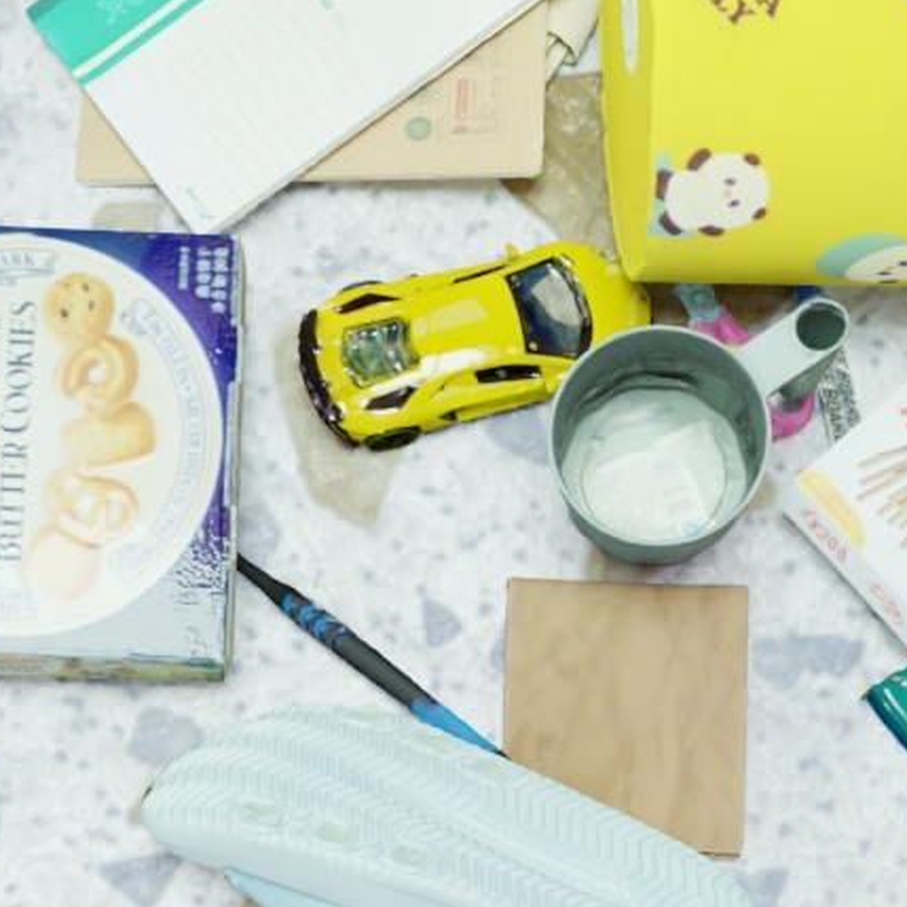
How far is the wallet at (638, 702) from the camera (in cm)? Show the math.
Edge pixels: (715, 585), (717, 858)
Real size ≈ 11.2 cm
Size in the image = √((717 − 715)² + (858 − 585)²) = 273 px
Focal length ≈ 1940 px
Depth = focal length × real size / size in the image = 1940 × 11.2 / 273 = 79.6 cm
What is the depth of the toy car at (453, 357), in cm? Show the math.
Edge pixels: (309, 393), (641, 286)
Real size ≈ 14.9 cm
Size in the image = √((641 − 309)² + (393 − 286)²) = 349 px
Depth = focal length × real size / size in the image = 1940 × 14.9 / 349 = 82.8 cm
